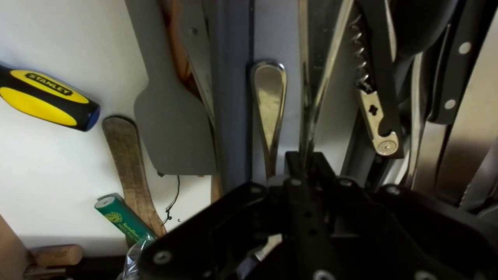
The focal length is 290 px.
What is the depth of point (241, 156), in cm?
22.0
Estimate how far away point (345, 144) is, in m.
0.242
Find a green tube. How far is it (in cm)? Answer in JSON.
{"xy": [124, 219], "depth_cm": 28.9}
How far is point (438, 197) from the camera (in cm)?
25.7
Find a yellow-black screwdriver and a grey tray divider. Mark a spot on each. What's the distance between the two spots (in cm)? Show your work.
Yellow-black screwdriver: pixel (46, 97), depth ~ 19.3 cm
Grey tray divider: pixel (233, 97), depth ~ 17.9 cm
Gap across the image ~ 12.7 cm
Depth gap = 19.3 - 17.9 = 1.4 cm
Distance = sqrt(gap across the image**2 + depth gap**2) = sqrt(12.7**2 + 1.4**2) = 12.8 cm
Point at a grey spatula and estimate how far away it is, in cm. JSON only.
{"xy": [175, 128], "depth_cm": 21.9}
